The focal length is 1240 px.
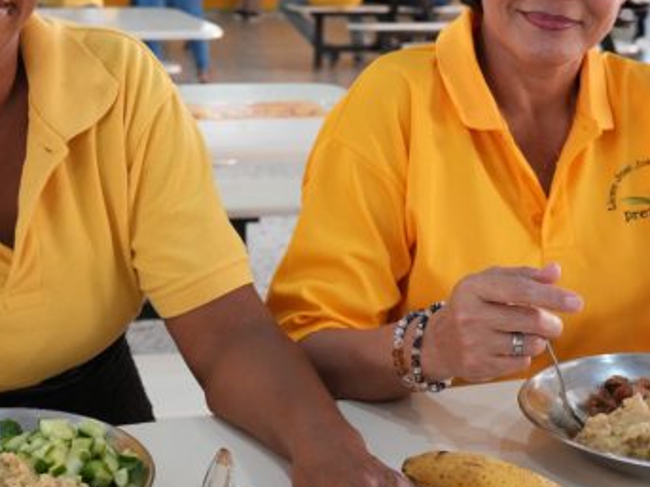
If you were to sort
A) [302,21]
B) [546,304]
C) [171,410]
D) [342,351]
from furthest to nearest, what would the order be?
[302,21] → [171,410] → [342,351] → [546,304]

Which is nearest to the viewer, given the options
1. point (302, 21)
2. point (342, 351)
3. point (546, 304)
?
point (546, 304)

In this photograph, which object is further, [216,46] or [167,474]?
[216,46]

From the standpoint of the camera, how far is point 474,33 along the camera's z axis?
1.75 m

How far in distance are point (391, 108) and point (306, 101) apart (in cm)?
218

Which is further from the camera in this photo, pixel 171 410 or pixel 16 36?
pixel 171 410

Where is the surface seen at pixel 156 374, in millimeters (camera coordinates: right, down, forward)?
(-316, 243, 2326)

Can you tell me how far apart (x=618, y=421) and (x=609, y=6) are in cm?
64

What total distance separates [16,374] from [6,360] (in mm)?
30

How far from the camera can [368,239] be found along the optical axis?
160 cm

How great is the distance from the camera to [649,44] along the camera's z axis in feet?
16.1

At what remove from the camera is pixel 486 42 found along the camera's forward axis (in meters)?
1.73

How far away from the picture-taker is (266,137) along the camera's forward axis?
3269 millimetres

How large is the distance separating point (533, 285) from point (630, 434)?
18cm

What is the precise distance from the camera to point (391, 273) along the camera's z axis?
5.38ft

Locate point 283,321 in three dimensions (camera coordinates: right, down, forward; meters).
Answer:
(-0.05, 0.10, 1.56)

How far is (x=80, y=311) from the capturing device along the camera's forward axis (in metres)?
1.43

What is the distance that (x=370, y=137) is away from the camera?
64.0 inches

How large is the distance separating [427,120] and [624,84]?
0.30 m

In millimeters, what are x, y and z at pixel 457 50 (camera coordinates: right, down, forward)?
(181, -265, 1684)

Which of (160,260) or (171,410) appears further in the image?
(171,410)

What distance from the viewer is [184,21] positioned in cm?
513

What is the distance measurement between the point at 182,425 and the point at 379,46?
7995 millimetres
